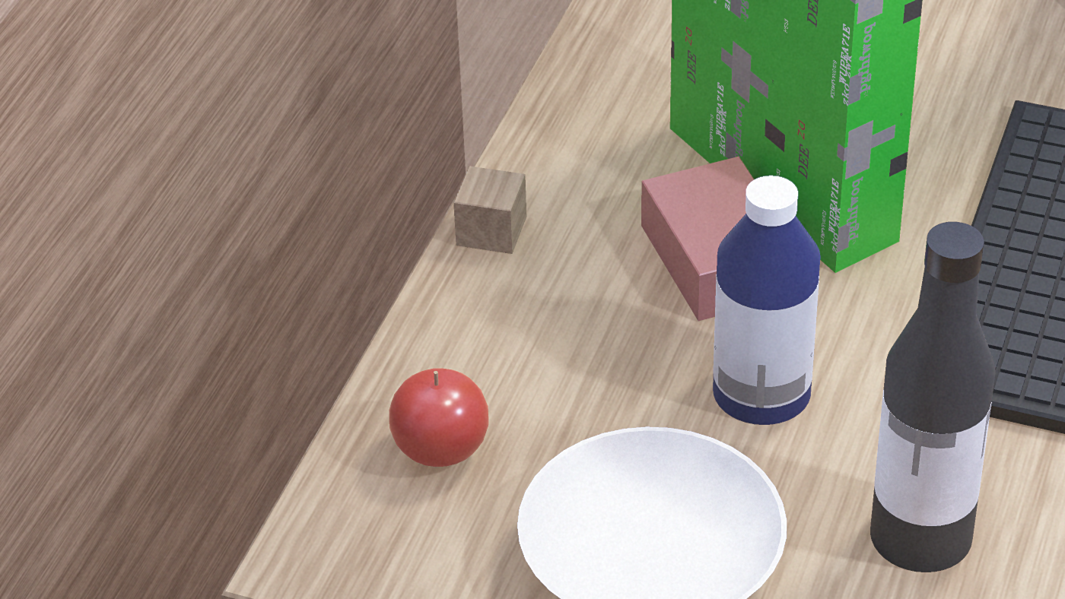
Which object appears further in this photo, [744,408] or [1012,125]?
[1012,125]

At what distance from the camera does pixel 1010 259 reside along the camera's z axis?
5.495 feet

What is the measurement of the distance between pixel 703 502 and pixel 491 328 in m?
0.21

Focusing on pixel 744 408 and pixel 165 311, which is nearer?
pixel 744 408

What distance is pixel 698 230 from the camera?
1.67m

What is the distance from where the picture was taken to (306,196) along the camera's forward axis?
2000 mm

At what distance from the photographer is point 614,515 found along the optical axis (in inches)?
60.47

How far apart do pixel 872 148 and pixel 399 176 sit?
0.65 meters

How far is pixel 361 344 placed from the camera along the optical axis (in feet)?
7.21

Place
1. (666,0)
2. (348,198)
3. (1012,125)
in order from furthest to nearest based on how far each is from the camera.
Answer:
(348,198)
(666,0)
(1012,125)

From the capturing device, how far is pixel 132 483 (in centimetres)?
180.2

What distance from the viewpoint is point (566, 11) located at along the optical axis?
6.279 ft

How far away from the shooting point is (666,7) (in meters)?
1.91

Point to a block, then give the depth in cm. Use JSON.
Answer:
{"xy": [490, 210], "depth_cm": 169.4}

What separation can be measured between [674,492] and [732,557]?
61 millimetres

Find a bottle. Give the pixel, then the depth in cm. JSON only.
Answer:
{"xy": [766, 309], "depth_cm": 152.8}

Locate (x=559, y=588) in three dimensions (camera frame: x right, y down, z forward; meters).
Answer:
(0.015, 0.165, 1.471)

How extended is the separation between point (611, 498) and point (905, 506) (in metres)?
0.18

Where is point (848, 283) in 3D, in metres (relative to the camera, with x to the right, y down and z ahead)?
(0.206, -0.010, 1.687)
